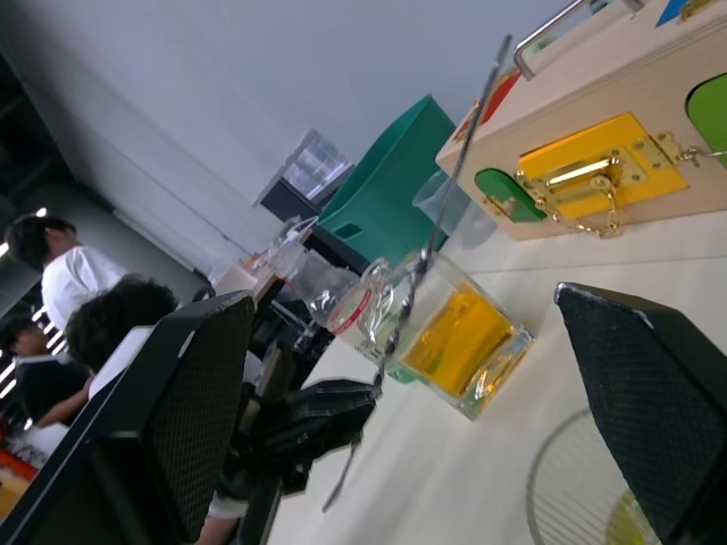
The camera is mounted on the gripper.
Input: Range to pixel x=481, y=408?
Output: 364 millimetres
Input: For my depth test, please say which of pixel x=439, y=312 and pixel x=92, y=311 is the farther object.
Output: pixel x=92, y=311
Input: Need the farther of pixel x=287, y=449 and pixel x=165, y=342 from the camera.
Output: pixel x=287, y=449
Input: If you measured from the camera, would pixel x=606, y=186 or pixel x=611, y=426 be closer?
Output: pixel x=611, y=426
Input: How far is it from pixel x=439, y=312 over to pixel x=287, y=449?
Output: 174 millimetres
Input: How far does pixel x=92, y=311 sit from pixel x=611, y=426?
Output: 1014 millimetres
